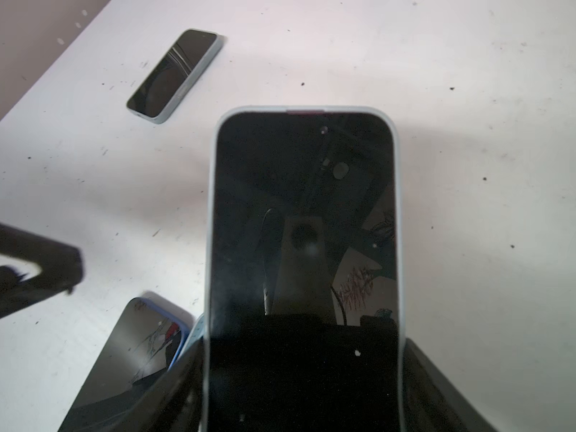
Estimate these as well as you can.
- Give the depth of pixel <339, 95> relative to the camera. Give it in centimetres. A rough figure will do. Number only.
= 26
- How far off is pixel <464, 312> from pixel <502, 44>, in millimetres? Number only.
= 250
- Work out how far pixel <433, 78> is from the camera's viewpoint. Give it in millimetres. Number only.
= 235
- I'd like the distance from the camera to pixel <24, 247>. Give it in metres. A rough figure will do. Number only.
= 0.11
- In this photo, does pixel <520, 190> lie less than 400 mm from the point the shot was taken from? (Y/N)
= Y
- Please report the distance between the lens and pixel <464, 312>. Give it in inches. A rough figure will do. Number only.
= 6
